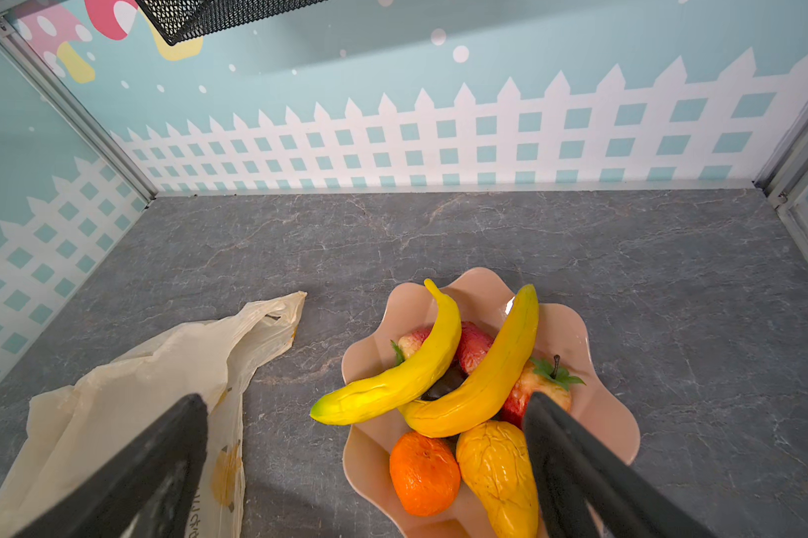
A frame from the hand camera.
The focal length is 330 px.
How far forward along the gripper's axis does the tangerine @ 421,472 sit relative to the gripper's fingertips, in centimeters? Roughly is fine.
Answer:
10 centimeters
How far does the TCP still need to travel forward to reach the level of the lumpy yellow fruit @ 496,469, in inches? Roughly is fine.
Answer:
4 inches
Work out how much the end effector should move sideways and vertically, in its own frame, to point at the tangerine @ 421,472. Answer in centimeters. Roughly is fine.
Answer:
5 centimeters to the right, then 21 centimeters down
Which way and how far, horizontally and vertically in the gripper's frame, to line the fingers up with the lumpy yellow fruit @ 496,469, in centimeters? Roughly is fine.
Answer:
10 centimeters to the right, then 19 centimeters down
